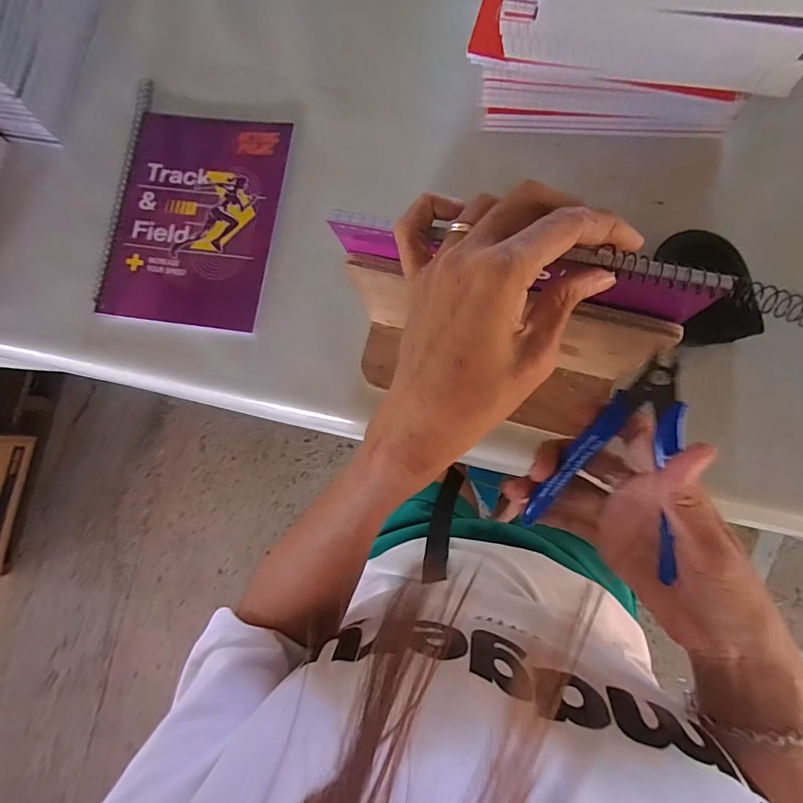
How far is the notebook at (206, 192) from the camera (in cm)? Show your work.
Endpoints: (151, 81), (103, 314)
Physical span: about 21.4 cm
Apparent span = sqrt((151 - 103)^2 + (314 - 81)^2) = 238 px
Focal length: about 450 px
Distance from the camera = focal length * physical span / apparent span = 450 * 21.4 / 238 = 40.5 cm
